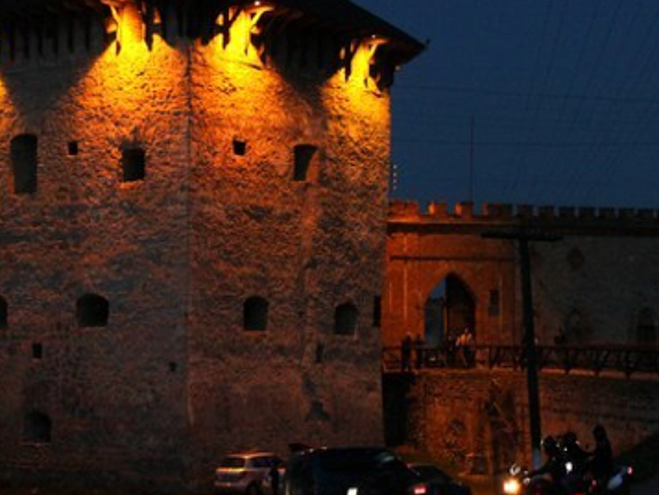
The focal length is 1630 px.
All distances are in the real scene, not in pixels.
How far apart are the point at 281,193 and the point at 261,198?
628 millimetres

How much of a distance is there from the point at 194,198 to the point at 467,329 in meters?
14.1

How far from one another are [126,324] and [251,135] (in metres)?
5.21

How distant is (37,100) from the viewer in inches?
1518

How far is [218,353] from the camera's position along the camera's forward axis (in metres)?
36.7

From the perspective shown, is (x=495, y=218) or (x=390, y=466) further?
(x=495, y=218)

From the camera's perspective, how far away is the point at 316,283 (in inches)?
1527

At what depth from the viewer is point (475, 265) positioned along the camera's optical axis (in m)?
47.7

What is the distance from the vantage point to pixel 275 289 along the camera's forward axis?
125ft

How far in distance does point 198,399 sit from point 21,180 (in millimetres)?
7408

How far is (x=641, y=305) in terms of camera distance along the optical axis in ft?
162

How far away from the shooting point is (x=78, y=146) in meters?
37.8

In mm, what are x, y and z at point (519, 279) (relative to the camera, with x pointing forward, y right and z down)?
(47800, 5554, 939)

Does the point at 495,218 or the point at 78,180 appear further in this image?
the point at 495,218

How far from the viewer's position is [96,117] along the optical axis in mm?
37559

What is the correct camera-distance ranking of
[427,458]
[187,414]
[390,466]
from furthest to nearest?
1. [427,458]
2. [187,414]
3. [390,466]

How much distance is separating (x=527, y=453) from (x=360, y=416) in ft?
16.9

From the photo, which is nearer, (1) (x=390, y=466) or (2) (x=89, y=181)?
(1) (x=390, y=466)

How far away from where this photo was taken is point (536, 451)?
26353 mm

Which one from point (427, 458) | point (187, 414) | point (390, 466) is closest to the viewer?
point (390, 466)

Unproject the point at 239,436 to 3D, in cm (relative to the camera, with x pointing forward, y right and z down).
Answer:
(3672, -203, 423)

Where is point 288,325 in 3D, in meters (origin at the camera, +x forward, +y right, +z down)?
(38.14, -0.95, 1.82)

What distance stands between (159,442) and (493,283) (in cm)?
1505
